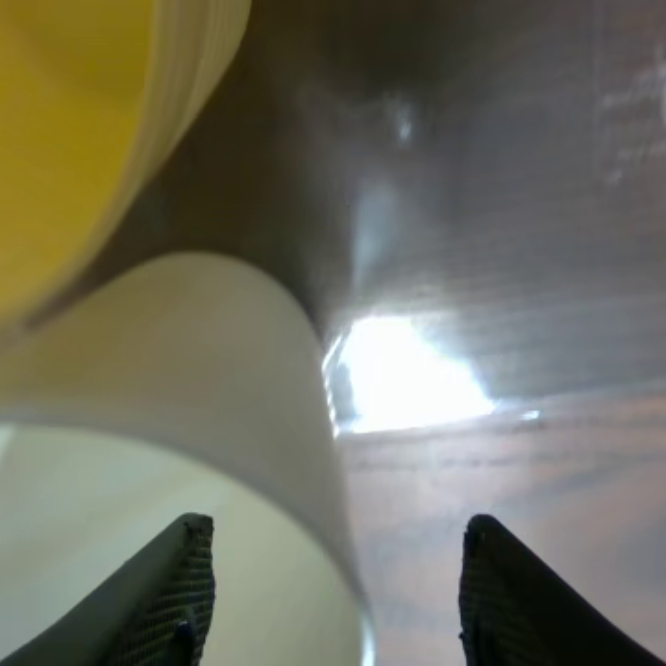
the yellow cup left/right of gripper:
Left
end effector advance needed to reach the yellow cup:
6.9 cm
